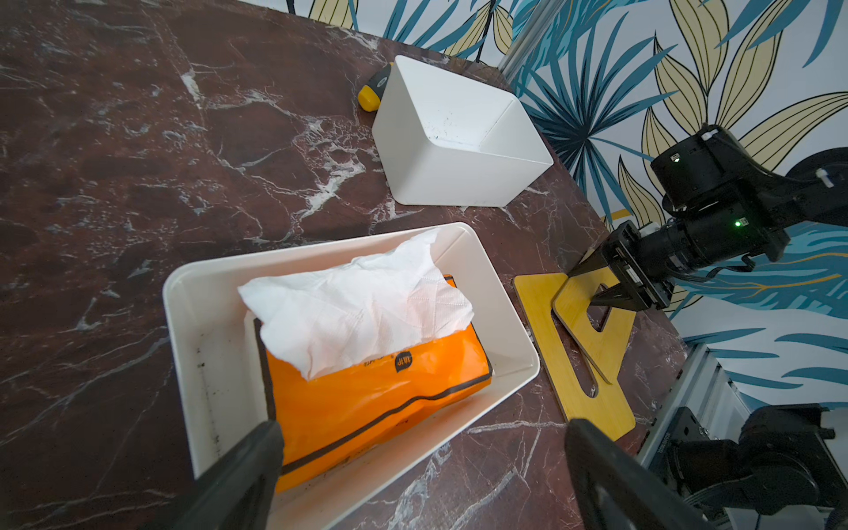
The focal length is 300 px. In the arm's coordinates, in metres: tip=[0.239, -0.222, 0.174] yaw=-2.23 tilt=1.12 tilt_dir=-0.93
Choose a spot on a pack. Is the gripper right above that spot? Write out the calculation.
Pack: at (367, 403)
Where the gripper would land: (344, 448)
Error right in the image ≈ 0.008 m
Error up in the image ≈ 0.020 m
Image right, in the arm's axes = (cos(yaw), sin(yaw)) = (cos(-2.23), sin(-2.23)) = (-0.612, -0.790)
Image up, in the arm's axes = (-sin(yaw), cos(yaw)) = (0.790, -0.612)
Move = error right · image right + error up · image up = 0.008 · (-0.612, -0.790) + 0.020 · (0.790, -0.612) = (0.011, -0.019) m
Goal = tip + move = (0.239, -0.222) + (0.011, -0.019) = (0.250, -0.241) m
Length of the move = √(0.011² + (-0.019)²) = 0.022 m
Lined up (within 0.02 m)? 0.022 ≥ 0.02, so no
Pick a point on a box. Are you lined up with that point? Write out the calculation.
Box: at (216, 367)
Where the gripper would land: (344, 448)
Error right in the image ≈ -0.077 m
Error up in the image ≈ 0.049 m
Image right, in the arm's axes = (cos(yaw), sin(yaw)) = (cos(-2.23), sin(-2.23)) = (-0.612, -0.790)
Image up, in the arm's axes = (-sin(yaw), cos(yaw)) = (0.790, -0.612)
Move = error right · image right + error up · image up = -0.077 · (-0.612, -0.790) + 0.049 · (0.790, -0.612) = (0.086, 0.031) m
Goal = tip + move = (0.239, -0.222) + (0.086, 0.031) = (0.325, -0.191) m
Length of the move = √(0.086² + 0.031²) = 0.091 m
Lined up (within 0.02 m)? 0.091 ≥ 0.02, so no
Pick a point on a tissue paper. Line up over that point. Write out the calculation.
Tissue paper: at (357, 312)
Where the gripper would land: (344, 448)
Error right in the image ≈ -0.007 m, after correcting for the viewing angle (in raw pixels, the point is right of the landing spot)
Error up in the image ≈ 0.066 m
Image right, in the arm's axes = (cos(yaw), sin(yaw)) = (cos(-2.23), sin(-2.23)) = (-0.612, -0.790)
Image up, in the arm's axes = (-sin(yaw), cos(yaw)) = (0.790, -0.612)
Move = error right · image right + error up · image up = -0.007 · (-0.612, -0.790) + 0.066 · (0.790, -0.612) = (0.056, -0.035) m
Goal = tip + move = (0.239, -0.222) + (0.056, -0.035) = (0.295, -0.257) m
Length of the move = √(0.056² + (-0.035)²) = 0.066 m
Lined up already (within 0.02 m)? 0.066 ≥ 0.02, so no
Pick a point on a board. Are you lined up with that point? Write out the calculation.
Board: at (592, 348)
Where the gripper would land: (344, 448)
Error right in the image ≈ 0.353 m
Error up in the image ≈ 0.126 m
Image right, in the arm's axes = (cos(yaw), sin(yaw)) = (cos(-2.23), sin(-2.23)) = (-0.612, -0.790)
Image up, in the arm's axes = (-sin(yaw), cos(yaw)) = (0.790, -0.612)
Move = error right · image right + error up · image up = 0.353 · (-0.612, -0.790) + 0.126 · (0.790, -0.612) = (-0.116, -0.356) m
Goal = tip + move = (0.239, -0.222) + (-0.116, -0.356) = (0.123, -0.578) m
Length of the move = √((-0.116)² + (-0.356)²) = 0.374 m
Lined up (within 0.02 m)? 0.374 ≥ 0.02, so no
